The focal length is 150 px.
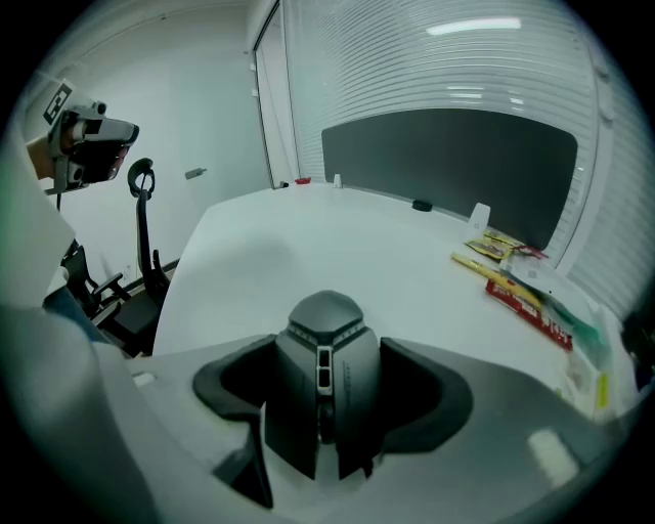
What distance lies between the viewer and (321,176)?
0.771 meters

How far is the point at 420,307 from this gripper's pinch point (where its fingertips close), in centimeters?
10.6

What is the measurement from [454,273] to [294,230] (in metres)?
0.285

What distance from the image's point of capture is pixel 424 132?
0.908 feet

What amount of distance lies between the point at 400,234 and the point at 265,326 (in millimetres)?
254

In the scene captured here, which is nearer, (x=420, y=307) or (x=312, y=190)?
(x=420, y=307)

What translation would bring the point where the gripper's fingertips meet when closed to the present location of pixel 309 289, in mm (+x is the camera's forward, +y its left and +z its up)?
(68, 15, 20)

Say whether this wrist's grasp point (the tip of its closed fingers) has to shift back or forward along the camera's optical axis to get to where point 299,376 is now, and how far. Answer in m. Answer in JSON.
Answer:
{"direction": "back", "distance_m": 0.026}

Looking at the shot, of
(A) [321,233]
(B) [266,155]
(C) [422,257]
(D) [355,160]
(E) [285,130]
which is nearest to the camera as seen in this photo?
(C) [422,257]

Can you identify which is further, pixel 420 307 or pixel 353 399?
pixel 420 307

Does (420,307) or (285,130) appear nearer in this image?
(420,307)

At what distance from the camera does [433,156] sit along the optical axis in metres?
0.291

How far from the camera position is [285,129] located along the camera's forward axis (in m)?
1.656

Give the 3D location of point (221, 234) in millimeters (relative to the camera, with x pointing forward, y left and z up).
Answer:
(335, 266, 64)

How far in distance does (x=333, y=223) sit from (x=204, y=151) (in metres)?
1.835

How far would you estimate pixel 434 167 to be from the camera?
0.303m

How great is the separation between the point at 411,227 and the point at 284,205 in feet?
1.285

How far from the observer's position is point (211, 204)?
1.418m

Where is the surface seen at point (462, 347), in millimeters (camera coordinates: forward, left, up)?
(100, -117, -77)

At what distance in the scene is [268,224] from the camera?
1.146ft

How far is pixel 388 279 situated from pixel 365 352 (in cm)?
10.3

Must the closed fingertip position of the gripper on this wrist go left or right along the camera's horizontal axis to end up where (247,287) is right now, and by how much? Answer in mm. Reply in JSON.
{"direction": "left", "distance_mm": 98}

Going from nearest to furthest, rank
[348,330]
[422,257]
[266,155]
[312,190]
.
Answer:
[348,330]
[422,257]
[312,190]
[266,155]

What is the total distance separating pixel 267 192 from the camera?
2.394 feet

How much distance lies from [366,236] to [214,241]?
337mm

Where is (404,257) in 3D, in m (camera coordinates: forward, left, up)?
(0.209, -0.109, 0.005)

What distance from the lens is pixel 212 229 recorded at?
379 millimetres
